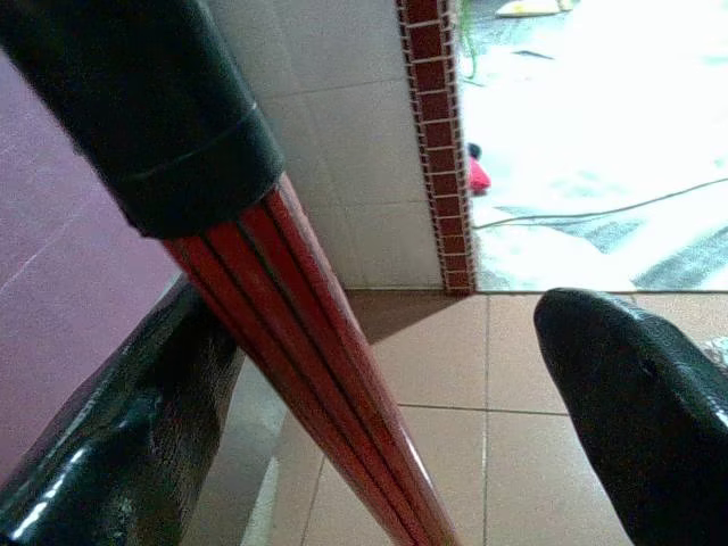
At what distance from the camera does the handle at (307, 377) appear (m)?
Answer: 0.072 metres
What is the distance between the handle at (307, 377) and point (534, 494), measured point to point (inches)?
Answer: 31.6 inches
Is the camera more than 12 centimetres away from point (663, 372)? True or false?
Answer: False
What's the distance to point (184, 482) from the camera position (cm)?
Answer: 6.8 centimetres
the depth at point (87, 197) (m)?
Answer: 0.467 metres
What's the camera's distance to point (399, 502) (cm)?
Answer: 10.7 centimetres
